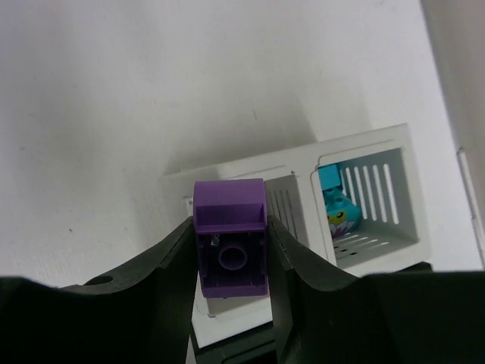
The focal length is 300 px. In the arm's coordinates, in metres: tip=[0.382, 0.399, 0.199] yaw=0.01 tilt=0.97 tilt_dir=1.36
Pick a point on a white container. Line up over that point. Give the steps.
White container: at (389, 242)
Going straight down, the gripper lands at: (233, 222)
Offset right in the picture ~ 0.146 m
Offset up in the picture ~ -0.023 m
Picture right, in the arm's axes = (cos(yaw), sin(yaw)) = (cos(0.01), sin(0.01)) = (1.000, 0.010)
Picture up, in the arm's axes = (-sin(yaw), cos(yaw)) = (-0.010, 1.000)
Move = offset right * picture right + offset up * picture up = 0.146 * (1.000, 0.010) + (-0.023) * (-0.010, 1.000) = (0.146, -0.022) m
Goal = tip + move = (0.382, 0.399) + (0.146, -0.022) = (0.528, 0.377) m
Distance to move = sqrt(0.146**2 + (-0.022)**2) = 0.148 m
Already lined up (within 0.02 m)? 0.148 >= 0.02, so no
